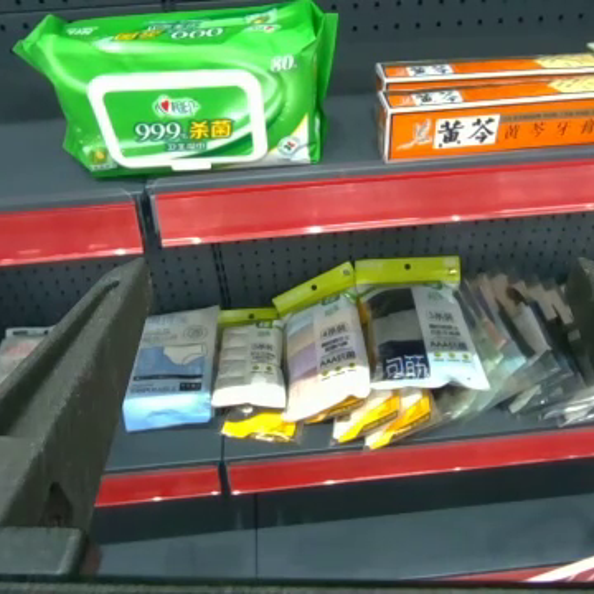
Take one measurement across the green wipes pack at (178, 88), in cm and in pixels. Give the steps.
Real span ~ 18.3 cm
Opposite edges: (58, 96), (328, 80)
Span in the image = sqrt((328 - 58)**2 + (96 - 80)**2) = 270 px
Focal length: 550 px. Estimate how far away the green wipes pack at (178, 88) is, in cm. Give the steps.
Distance = focal length * real span / span in the image = 550 * 18.3 / 270 = 37.3 cm
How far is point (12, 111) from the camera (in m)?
0.536
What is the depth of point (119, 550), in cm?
100.8
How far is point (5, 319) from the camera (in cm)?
88.2
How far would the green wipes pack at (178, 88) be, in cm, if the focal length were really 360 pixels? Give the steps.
Distance = focal length * real span / span in the image = 360 * 18.3 / 270 = 24.4 cm
